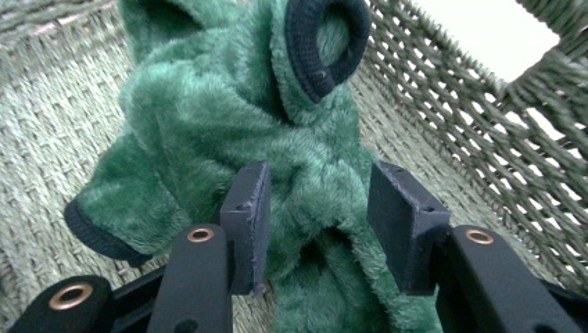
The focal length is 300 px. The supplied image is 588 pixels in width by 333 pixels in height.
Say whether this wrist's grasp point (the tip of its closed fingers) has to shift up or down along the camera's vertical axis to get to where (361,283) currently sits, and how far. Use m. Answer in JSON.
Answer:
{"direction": "down", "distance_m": 0.041}

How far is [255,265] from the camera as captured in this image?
77 millimetres

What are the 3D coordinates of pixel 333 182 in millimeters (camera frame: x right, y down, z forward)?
(15, 6, 114)

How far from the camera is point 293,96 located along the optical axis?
9.4cm

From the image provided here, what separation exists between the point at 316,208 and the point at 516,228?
0.146 meters

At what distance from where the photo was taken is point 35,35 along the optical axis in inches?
8.80

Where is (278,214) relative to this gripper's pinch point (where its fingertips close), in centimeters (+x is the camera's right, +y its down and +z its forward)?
(-1.6, 1.2, 0.9)

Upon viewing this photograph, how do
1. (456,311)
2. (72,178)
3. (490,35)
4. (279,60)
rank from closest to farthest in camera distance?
(456,311), (279,60), (72,178), (490,35)

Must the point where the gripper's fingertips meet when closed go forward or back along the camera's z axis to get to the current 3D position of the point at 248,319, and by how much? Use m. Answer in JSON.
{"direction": "forward", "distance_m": 0.050}

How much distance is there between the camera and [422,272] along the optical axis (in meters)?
0.077

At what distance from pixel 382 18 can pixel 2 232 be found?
258 mm

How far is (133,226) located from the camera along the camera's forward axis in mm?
131

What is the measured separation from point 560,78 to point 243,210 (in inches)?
5.17

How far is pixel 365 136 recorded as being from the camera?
20.4cm

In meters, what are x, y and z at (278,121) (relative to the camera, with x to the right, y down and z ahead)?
(-0.006, -0.016, 0.103)

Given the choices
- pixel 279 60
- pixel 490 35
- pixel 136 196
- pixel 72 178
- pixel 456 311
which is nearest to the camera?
pixel 456 311

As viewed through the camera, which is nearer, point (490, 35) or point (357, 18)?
point (357, 18)

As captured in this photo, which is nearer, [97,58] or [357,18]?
[357,18]

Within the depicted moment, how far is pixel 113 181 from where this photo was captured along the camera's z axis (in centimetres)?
11.6

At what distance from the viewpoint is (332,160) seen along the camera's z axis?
120mm

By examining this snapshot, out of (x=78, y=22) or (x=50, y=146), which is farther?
(x=78, y=22)

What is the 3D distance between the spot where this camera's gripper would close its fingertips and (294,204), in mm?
12

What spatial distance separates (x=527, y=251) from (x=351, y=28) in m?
0.174

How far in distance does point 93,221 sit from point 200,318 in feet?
0.345

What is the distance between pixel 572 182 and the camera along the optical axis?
0.138 metres

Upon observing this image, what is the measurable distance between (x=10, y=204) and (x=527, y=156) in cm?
29.0

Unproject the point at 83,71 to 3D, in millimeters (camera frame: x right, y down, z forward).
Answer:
(-152, -69, 216)
